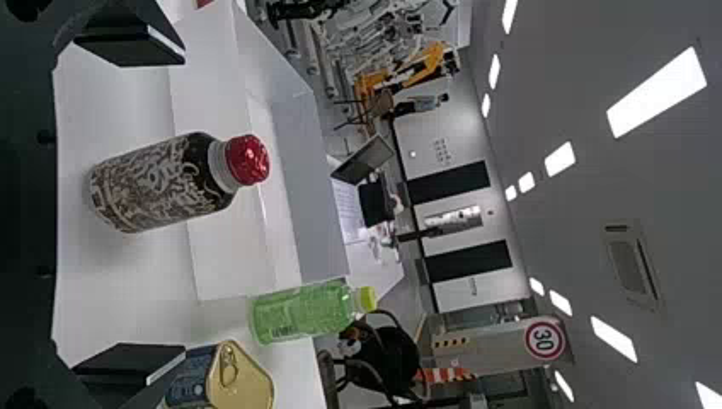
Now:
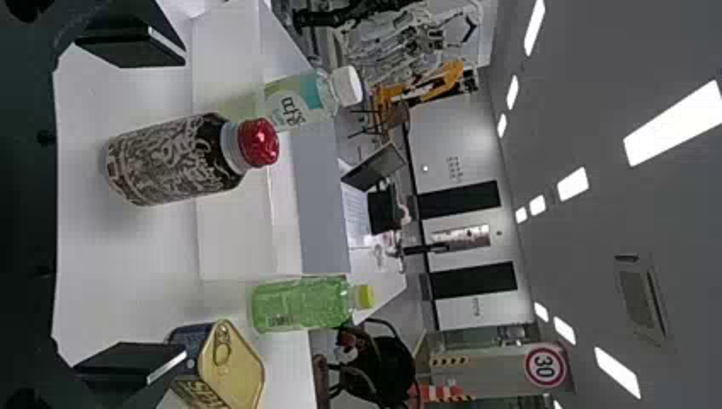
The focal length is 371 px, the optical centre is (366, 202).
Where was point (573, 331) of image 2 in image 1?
[568, 303]
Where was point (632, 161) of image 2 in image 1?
[616, 132]
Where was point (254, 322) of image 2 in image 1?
[257, 334]
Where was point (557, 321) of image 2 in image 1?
[553, 294]
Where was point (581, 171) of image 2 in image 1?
[567, 145]
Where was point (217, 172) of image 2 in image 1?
[207, 195]
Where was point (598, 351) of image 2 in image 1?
[594, 321]
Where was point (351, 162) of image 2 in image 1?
[339, 155]
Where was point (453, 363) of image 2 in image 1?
[455, 344]
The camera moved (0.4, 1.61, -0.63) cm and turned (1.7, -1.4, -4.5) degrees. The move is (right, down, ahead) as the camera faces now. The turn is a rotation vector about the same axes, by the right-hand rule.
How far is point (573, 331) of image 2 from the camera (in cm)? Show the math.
Same point in image 1: (568, 303)
Lens distortion: small
Corrected for the turn = (568, 303) rotated by (-1.7, 1.4, 4.5) degrees = (573, 333)
Shift in y = 333 - 331 = 2 px, too small to triangulate
Depth by eye: about 578.5 cm
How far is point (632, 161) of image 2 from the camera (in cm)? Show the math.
Same point in image 1: (616, 132)
Lens distortion: small
Corrected for the turn = (616, 132) rotated by (-1.7, 1.4, 4.5) degrees = (633, 163)
Shift in y = 163 - 161 = 2 px, too small to triangulate
Depth by eye: about 319.0 cm
